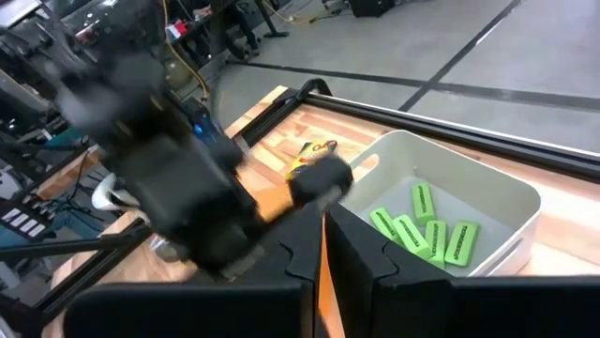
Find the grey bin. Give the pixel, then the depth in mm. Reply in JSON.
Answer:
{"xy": [511, 203], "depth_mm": 290}

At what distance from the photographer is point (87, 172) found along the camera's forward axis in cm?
144.7

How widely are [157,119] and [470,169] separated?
11.75 inches

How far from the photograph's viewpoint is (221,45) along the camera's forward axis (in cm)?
435.9

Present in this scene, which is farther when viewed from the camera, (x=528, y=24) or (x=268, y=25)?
(x=268, y=25)

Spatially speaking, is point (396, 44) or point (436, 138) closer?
point (436, 138)

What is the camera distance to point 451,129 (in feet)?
1.470

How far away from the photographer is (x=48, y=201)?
57.49 inches

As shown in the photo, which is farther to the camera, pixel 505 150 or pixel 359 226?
pixel 505 150

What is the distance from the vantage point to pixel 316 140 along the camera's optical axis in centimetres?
61.5

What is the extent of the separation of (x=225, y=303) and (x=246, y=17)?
16.289 feet

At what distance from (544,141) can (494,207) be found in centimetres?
129.8

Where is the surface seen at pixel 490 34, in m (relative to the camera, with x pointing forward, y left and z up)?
(2.035, -1.288, 0.898)

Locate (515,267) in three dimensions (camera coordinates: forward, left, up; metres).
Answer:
(0.279, -0.199, -0.091)

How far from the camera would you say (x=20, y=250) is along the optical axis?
0.543 m

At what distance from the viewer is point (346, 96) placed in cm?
234.6

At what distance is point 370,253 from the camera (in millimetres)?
69

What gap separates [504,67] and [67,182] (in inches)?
93.52
